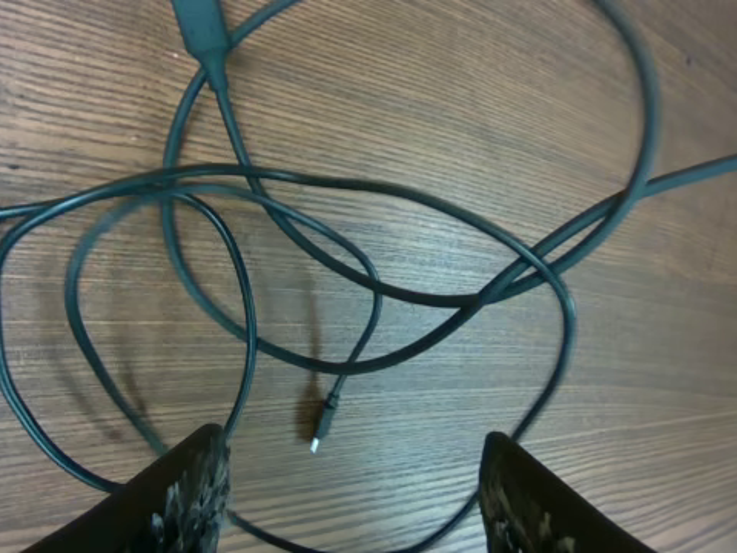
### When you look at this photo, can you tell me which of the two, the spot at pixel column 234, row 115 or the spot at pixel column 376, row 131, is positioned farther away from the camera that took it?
The spot at pixel column 376, row 131.

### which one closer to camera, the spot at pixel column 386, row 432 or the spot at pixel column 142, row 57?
The spot at pixel column 142, row 57.

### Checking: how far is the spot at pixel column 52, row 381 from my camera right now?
About 16.7cm.

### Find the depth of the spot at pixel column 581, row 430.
About 34.4cm.

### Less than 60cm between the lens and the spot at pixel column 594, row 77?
Yep.

